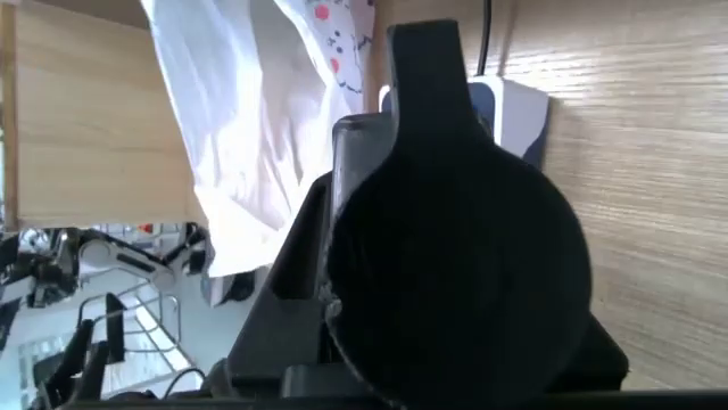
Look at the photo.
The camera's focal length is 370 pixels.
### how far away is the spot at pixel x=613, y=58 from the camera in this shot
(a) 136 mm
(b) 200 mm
b

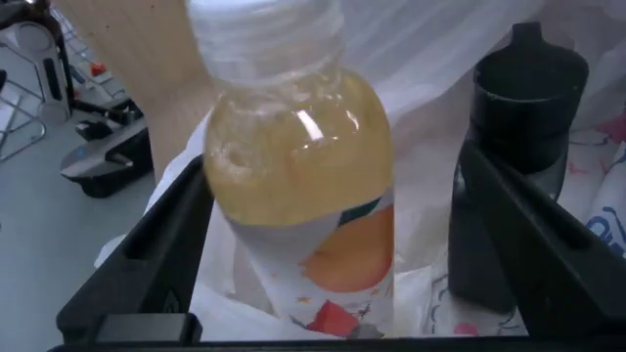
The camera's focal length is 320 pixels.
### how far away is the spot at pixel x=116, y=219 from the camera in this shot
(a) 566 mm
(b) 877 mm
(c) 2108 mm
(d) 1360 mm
d

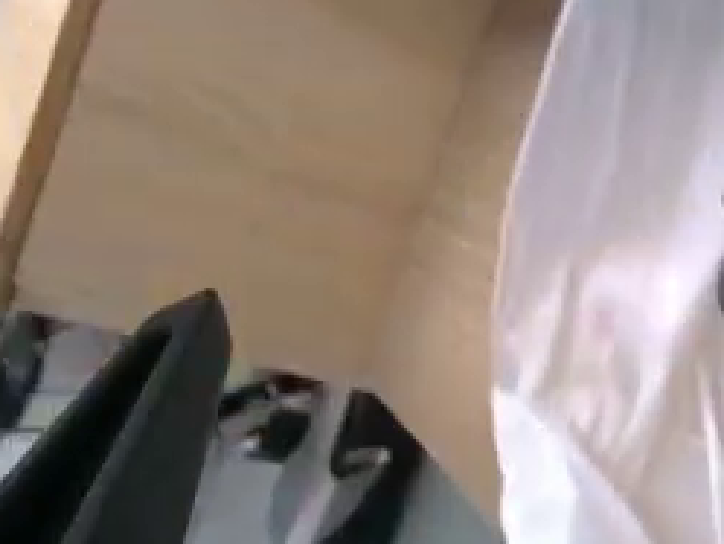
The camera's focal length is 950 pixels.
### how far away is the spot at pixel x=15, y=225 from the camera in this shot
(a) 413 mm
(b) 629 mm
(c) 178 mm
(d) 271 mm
b

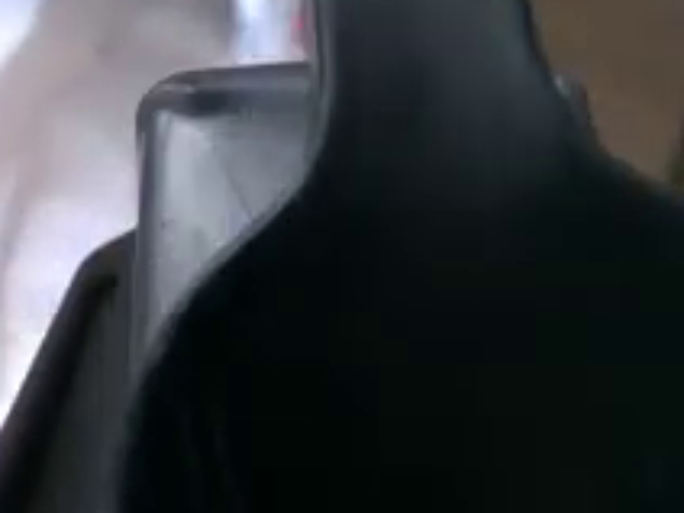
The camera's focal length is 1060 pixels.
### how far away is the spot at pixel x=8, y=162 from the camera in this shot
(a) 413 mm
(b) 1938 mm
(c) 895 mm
a

